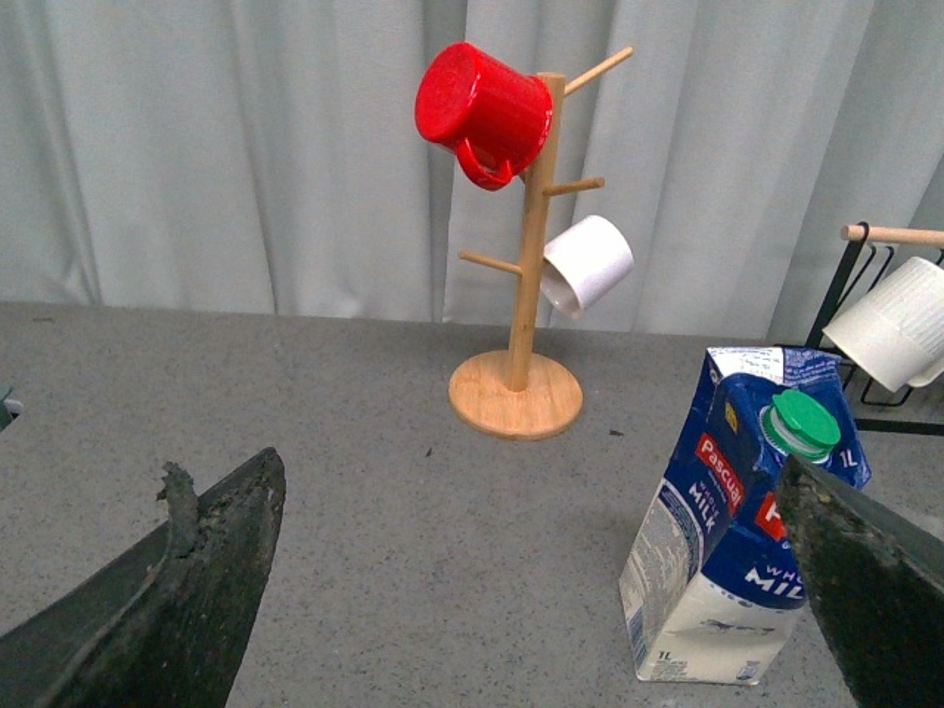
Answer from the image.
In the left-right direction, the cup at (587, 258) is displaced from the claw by 8.8 cm right.
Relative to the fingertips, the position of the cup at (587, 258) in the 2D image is higher.
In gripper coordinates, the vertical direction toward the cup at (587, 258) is down.
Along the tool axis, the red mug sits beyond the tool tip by 32.2 cm.
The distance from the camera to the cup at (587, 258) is 49.5 cm.
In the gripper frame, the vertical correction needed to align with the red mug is 1.9 cm up.
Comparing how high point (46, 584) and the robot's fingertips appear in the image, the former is lower.
